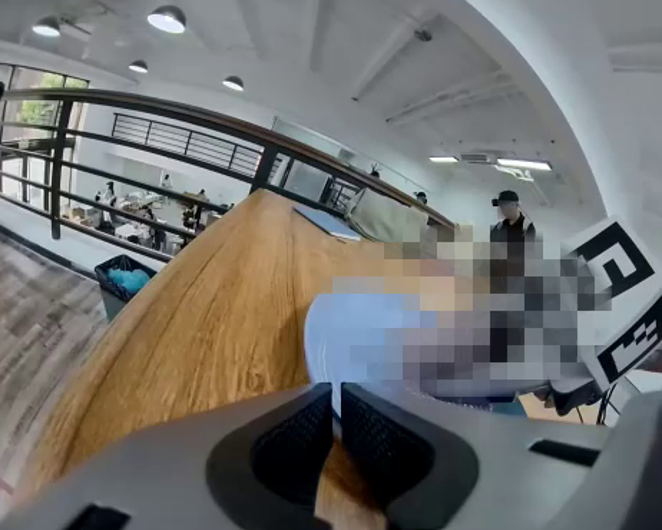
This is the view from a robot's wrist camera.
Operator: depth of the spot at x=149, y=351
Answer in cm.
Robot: 11.2
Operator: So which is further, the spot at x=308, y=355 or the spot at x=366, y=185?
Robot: spot at x=366, y=185
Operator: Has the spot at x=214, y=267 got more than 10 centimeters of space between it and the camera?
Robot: Yep
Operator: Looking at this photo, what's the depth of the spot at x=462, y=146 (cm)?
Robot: 447.1
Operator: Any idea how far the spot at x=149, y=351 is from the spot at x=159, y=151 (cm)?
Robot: 115.0
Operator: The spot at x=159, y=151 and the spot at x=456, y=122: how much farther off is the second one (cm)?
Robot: 293.9
